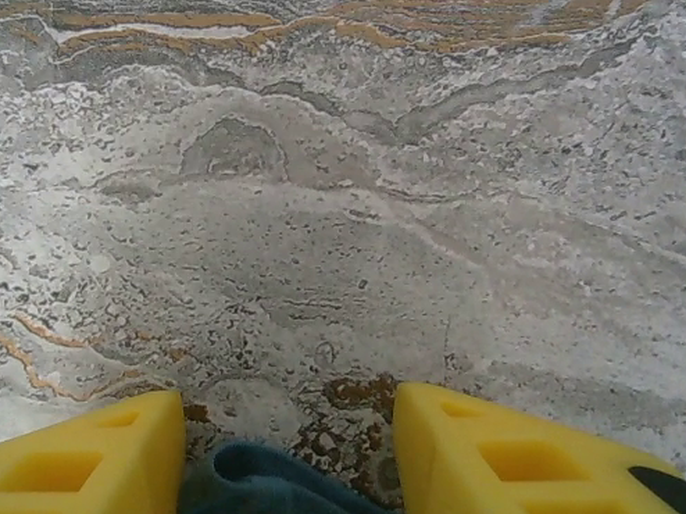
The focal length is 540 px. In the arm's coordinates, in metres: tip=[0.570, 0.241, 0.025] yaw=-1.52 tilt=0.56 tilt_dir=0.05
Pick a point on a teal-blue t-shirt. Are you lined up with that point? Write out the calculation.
Teal-blue t-shirt: pixel (282, 498)
Spot straight below the gripper: (289, 412)
Gap right in the image ≈ -0.002 m
Gap up in the image ≈ -0.012 m
Image right, in the arm's axes = (cos(yaw), sin(yaw)) = (cos(-1.52), sin(-1.52)) = (0.051, -0.999)
Image up, in the arm's axes = (-sin(yaw), cos(yaw)) = (0.999, 0.051)
Move = gap right * image right + gap up * image up = -0.002 * (0.051, -0.999) + (-0.012) * (0.999, 0.051) = (-0.012, 0.001) m
New position = tip + move = (0.570, 0.241) + (-0.012, 0.001) = (0.558, 0.242) m
Distance to move = sqrt((-0.012)^2 + 0.001^2) = 0.012 m
Lined up (within 0.02 m)? 0.012 < 0.02, so yes
